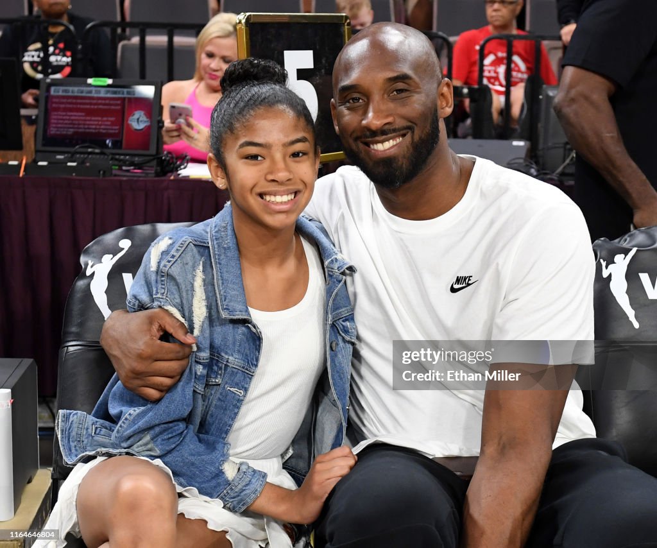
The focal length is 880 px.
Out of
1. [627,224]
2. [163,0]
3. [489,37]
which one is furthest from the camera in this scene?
[163,0]

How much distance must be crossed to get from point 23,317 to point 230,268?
1.70 metres

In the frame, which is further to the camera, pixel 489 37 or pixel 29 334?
pixel 489 37

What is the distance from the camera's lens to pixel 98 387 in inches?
78.8

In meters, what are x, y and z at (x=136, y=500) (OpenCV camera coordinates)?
(-0.33, 0.39, 1.53)

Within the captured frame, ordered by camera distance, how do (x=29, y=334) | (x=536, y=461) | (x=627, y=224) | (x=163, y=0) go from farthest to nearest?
(x=163, y=0)
(x=29, y=334)
(x=627, y=224)
(x=536, y=461)

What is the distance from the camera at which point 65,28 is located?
4969 mm

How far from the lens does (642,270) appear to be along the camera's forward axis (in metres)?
2.20

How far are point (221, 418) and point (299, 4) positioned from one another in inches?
183

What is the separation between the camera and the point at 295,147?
5.82ft

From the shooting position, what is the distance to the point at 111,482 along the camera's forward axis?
5.17ft

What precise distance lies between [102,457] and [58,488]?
1.09 ft

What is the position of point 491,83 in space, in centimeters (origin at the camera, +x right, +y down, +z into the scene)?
(97, -113, 526)

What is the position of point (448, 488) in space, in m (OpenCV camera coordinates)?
(0.23, 0.41, 1.69)

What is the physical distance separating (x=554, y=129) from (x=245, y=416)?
8.36ft

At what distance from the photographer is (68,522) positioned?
5.48 ft

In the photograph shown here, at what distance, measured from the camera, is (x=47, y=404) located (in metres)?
3.29

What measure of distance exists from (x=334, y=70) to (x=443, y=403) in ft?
2.48

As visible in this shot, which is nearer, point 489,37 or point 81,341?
point 81,341

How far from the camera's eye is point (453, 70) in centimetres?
548

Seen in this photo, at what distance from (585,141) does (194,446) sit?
158 cm

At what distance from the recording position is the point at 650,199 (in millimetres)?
2594

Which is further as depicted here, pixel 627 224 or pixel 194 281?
pixel 627 224
